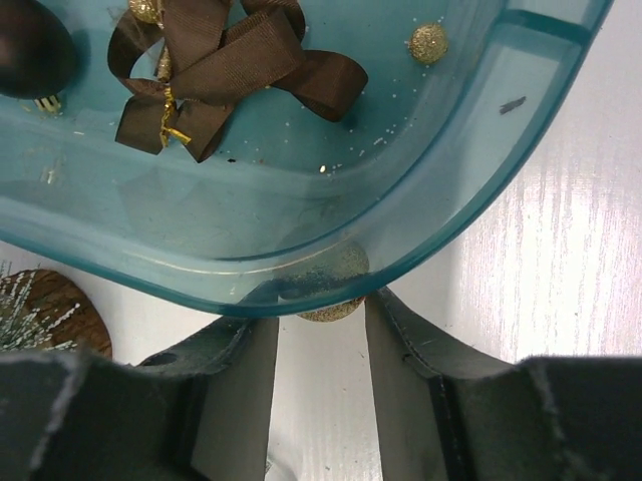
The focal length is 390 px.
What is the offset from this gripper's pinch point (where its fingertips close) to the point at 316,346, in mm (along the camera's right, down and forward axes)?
(-3, 31, 34)

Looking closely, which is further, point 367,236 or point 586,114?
point 586,114

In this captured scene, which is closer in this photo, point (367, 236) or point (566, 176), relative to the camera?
point (367, 236)

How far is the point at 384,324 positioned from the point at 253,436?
0.042 meters

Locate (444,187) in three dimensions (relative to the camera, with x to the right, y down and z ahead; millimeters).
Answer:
(23, -11, 76)

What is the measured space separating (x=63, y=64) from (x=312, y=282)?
0.600ft

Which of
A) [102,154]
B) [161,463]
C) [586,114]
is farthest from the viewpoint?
[102,154]

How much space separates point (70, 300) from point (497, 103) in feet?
0.774

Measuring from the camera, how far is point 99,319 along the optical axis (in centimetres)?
22.6

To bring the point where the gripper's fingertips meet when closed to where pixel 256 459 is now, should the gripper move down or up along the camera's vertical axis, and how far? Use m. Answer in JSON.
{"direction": "down", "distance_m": 0.037}

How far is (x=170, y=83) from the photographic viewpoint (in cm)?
14.6

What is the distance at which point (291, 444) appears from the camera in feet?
0.641

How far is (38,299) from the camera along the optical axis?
208 millimetres

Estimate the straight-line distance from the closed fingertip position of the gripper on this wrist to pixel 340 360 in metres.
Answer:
0.049

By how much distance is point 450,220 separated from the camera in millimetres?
77

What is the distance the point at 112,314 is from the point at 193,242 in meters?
0.092

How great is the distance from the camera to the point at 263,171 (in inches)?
7.08

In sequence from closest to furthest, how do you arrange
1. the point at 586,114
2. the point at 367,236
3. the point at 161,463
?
the point at 161,463 < the point at 367,236 < the point at 586,114

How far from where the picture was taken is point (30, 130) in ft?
0.738

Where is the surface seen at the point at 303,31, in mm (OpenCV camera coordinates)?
(-8, -80, 147)

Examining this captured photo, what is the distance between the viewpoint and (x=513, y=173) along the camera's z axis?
72 millimetres

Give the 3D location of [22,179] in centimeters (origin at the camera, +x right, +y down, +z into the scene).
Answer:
(-18.1, -3.8, 23.2)

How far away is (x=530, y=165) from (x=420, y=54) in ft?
0.190

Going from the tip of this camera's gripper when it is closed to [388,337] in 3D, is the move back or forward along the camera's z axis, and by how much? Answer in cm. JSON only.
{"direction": "back", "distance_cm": 5.7}

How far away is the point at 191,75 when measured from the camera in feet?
0.459

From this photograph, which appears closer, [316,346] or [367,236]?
[367,236]
